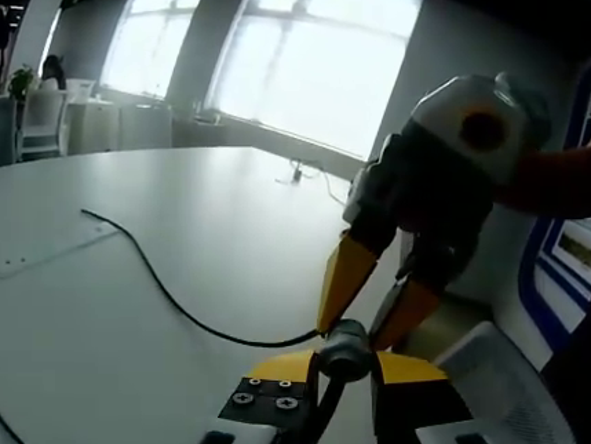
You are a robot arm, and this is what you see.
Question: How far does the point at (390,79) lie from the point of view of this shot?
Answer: Roughly 2159 mm.

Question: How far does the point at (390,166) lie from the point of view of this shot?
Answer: Roughly 173 mm.

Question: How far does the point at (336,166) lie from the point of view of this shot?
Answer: Roughly 2425 mm.

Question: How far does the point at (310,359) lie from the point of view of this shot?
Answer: Roughly 105 mm.

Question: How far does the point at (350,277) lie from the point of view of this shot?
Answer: Roughly 141 mm.

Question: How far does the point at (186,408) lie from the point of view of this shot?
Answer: Roughly 257 mm.

